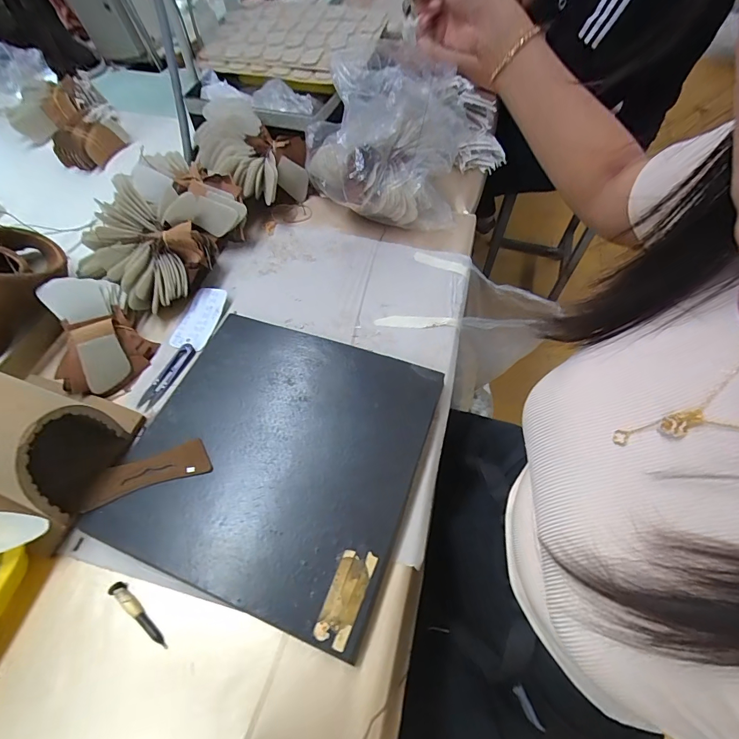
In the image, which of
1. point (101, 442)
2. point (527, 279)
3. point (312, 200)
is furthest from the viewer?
point (527, 279)

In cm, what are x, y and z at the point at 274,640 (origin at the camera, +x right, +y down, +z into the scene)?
(-8.9, 25.4, 36.9)

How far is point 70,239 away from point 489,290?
25.64 inches

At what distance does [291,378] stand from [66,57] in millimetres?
939

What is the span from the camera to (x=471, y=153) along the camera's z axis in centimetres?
73.8

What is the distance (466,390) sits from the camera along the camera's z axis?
29.18 inches

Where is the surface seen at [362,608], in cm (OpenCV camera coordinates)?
(-0.6, 21.9, 36.2)

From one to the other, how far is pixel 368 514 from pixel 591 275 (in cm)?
122.7

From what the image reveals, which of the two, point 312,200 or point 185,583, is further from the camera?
point 312,200

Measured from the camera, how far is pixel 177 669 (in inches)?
14.18

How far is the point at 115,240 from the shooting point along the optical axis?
1.800 feet

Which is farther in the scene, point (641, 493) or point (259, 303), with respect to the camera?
point (259, 303)

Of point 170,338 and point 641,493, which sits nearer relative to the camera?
point 641,493

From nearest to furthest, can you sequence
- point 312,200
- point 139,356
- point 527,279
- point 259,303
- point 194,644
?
point 194,644 → point 139,356 → point 259,303 → point 312,200 → point 527,279

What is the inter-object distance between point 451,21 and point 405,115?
23.0 centimetres

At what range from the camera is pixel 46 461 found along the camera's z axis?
409mm

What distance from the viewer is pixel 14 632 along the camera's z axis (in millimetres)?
376

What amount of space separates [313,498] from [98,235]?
0.462 meters

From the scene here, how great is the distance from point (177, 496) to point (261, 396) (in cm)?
13.9

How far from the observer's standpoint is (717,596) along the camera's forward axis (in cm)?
16.2

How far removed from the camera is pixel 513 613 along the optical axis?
38.8 cm

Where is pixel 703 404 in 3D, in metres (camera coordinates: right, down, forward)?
(0.161, 0.017, 0.190)

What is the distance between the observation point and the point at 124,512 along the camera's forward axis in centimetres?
41.0
